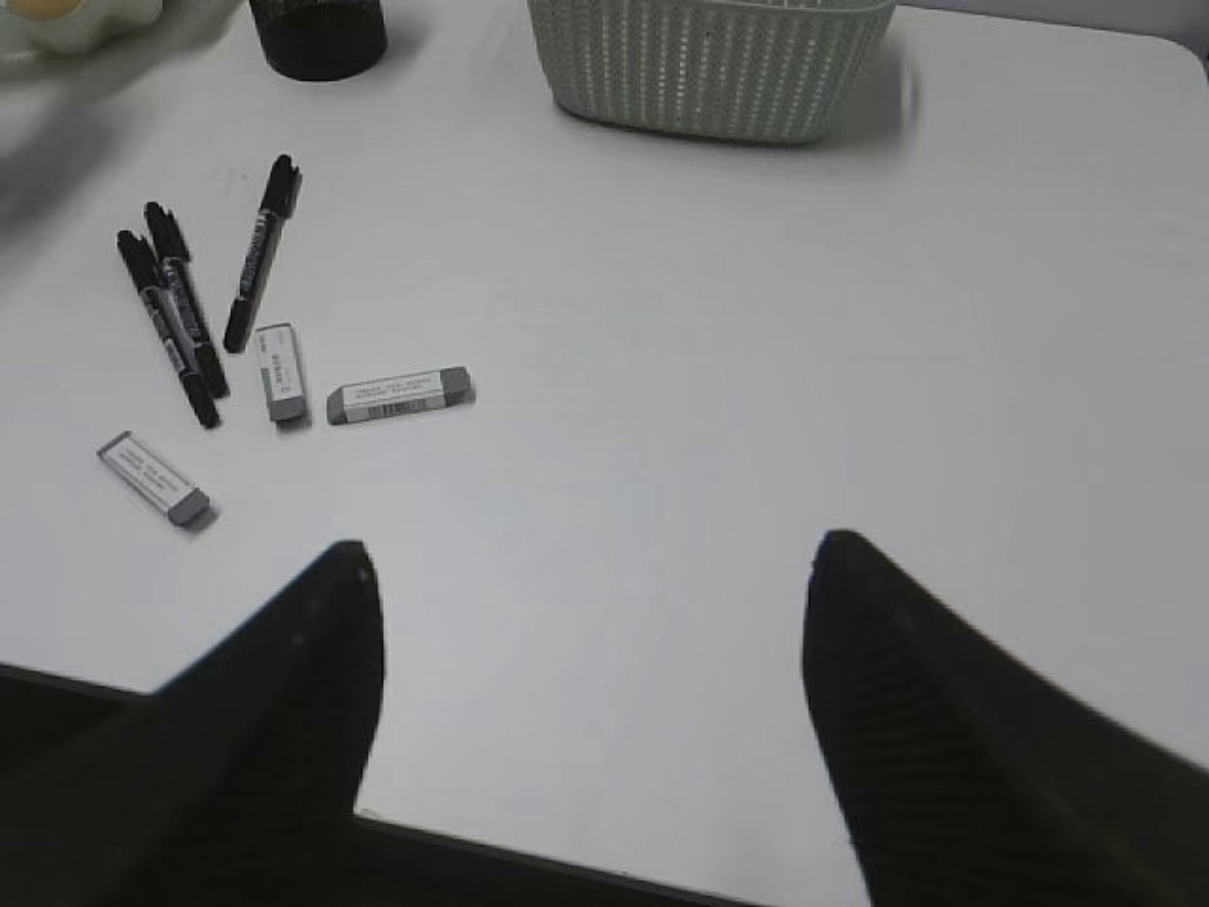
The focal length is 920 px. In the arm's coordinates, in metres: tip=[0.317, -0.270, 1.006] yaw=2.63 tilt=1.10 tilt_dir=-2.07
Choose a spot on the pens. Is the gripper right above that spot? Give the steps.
Pens: pixel (255, 256)
Spot straight below the gripper: below the picture
Error right in the picture ≈ -0.169 m
Error up in the picture ≈ 0.296 m
Picture right, in the arm's axes = (cos(yaw), sin(yaw)) = (cos(2.63), sin(2.63)) = (-0.872, 0.490)
Picture up, in the arm's axes = (-sin(yaw), cos(yaw)) = (-0.490, -0.872)
Move = error right * picture right + error up * picture up = -0.169 * (-0.872, 0.490) + 0.296 * (-0.490, -0.872) = (0.002, -0.341) m
Target = tip + move = (0.317, -0.270) + (0.002, -0.341) = (0.319, -0.611) m
Distance to move = sqrt(0.002^2 + (-0.341)^2) = 0.341 m
Lined up (within 0.02 m)? 0.341 >= 0.02, so no
